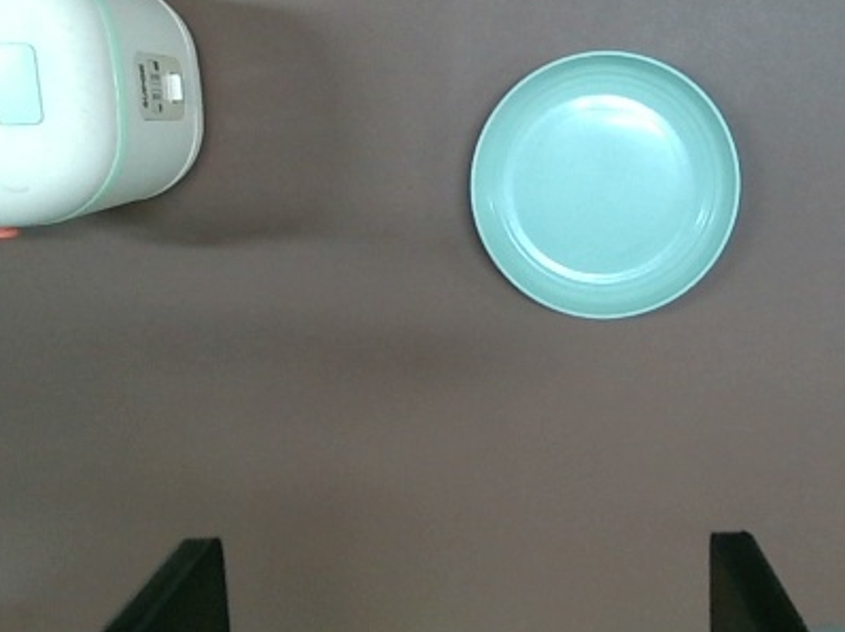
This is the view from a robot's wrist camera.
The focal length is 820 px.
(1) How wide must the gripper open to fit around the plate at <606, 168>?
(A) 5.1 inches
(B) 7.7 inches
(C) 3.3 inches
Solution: B
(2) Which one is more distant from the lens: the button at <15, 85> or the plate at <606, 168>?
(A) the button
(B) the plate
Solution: B
